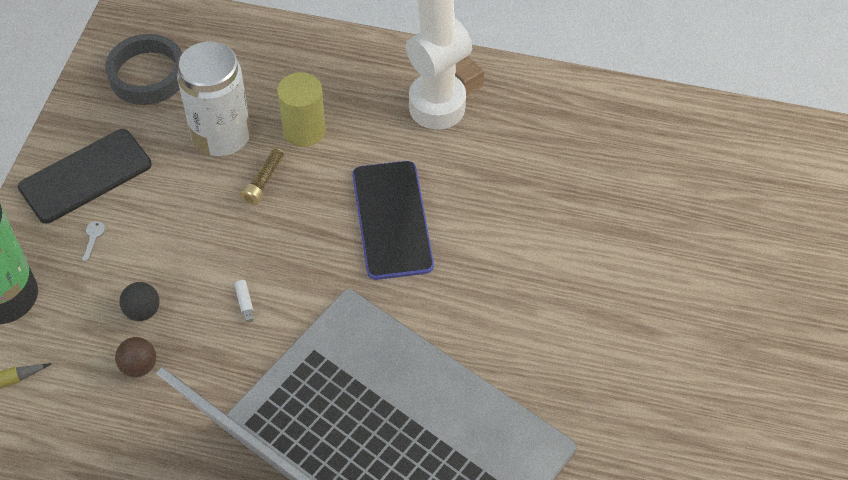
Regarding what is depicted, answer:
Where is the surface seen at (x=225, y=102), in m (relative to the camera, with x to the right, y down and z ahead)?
(-0.225, -0.156, 1.443)

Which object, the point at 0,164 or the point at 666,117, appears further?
the point at 0,164

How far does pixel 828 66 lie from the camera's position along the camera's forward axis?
2596mm

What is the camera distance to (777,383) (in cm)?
136.3

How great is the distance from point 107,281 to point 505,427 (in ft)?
1.562

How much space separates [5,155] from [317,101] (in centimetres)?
118.7

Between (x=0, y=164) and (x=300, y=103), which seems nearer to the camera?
(x=300, y=103)

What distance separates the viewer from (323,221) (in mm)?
1474

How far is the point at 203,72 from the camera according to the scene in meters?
1.424

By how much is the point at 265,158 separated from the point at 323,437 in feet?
1.244

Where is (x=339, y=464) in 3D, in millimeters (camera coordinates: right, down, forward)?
(-86, 228, 1292)

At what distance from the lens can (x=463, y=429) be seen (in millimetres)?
1316

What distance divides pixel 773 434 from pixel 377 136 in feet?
1.891

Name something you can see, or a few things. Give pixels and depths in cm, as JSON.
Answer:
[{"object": "ball", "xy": [139, 301], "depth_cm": 136.6}]

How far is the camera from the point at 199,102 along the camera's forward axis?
1436mm

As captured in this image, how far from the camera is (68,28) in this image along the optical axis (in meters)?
2.635

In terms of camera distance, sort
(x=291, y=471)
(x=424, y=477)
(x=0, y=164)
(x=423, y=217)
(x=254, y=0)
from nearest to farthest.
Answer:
(x=291, y=471), (x=424, y=477), (x=423, y=217), (x=0, y=164), (x=254, y=0)

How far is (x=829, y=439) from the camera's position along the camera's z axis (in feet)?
4.354
